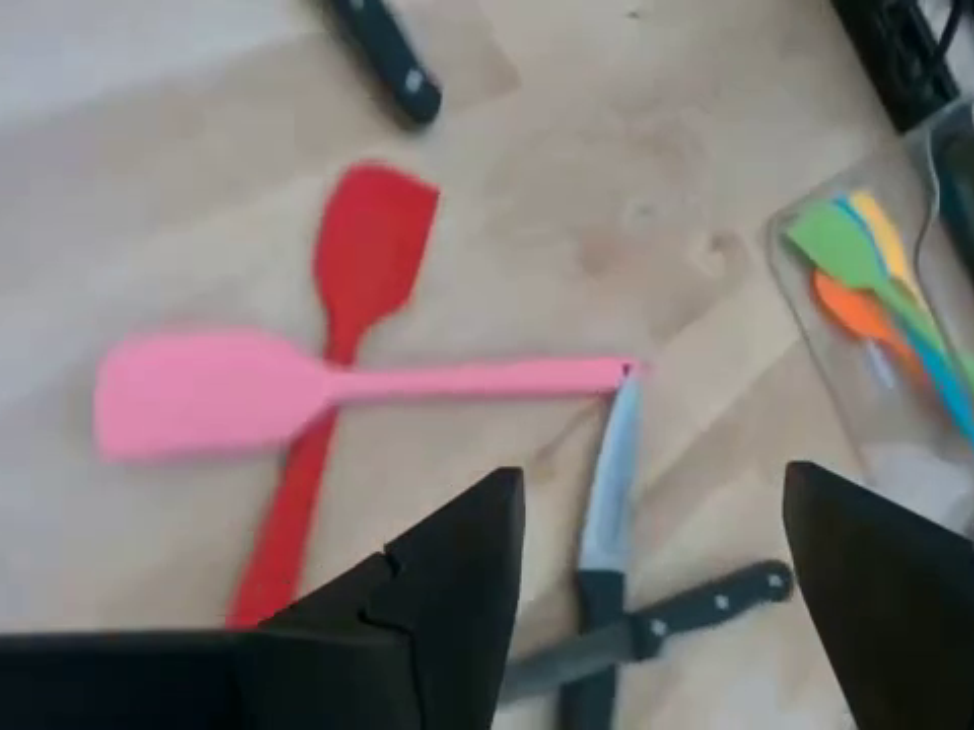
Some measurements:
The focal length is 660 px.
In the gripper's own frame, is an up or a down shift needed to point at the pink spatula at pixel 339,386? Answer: Down
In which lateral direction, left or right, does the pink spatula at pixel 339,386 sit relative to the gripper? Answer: Left
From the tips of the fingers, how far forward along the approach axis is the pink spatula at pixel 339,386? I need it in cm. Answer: 11.4 centimeters
